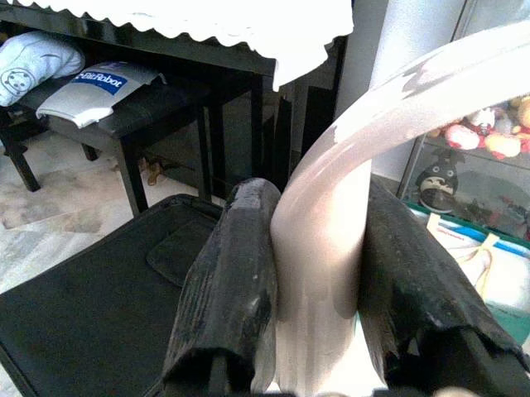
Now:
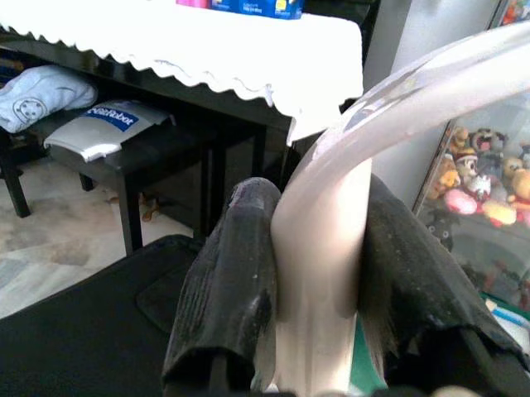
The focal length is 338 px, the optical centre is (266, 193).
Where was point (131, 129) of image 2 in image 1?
[121, 91]
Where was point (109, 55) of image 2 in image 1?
[86, 13]
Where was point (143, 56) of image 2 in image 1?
[119, 11]
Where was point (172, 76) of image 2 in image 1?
[152, 29]
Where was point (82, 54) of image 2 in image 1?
[60, 15]
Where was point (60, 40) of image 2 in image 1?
[34, 3]
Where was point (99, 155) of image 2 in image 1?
[92, 121]
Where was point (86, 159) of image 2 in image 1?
[79, 126]
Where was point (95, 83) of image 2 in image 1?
[81, 47]
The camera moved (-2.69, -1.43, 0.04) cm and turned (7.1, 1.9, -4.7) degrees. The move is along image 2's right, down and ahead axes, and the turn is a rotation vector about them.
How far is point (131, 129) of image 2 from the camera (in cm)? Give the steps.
Match in image 1: (121, 91)
Lens distortion: small
Without the rotation = (121, 91) rotated by (-7.1, -1.9, 4.7) degrees = (119, 122)
Parallax in x = 119 - 131 = -12 px
Pixels from centre = 119 - 266 = -147 px
Depth = (focal length × move right - pixels from centre × move ahead) / parallax = (338 × (-2.69) - (-147) × 0.04) / (-12) = (-909.22 - (-5.88)) / (-12) = -903.34 / (-12) = 75.3 cm
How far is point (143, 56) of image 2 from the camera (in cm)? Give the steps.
Match in image 1: (119, 11)
Lens distortion: small
Without the rotation = (119, 11) rotated by (-7.1, -1.9, 4.7) degrees = (128, 49)
Parallax in x = 128 - 143 = -15 px
Pixels from centre = 128 - 266 = -138 px
Depth = (focal length × move right - pixels from centre × move ahead) / parallax = (338 × (-2.69) - (-138) × 0.04) / (-15) = (-909.22 - (-5.52)) / (-15) = -903.7 / (-15) = 60.2 cm
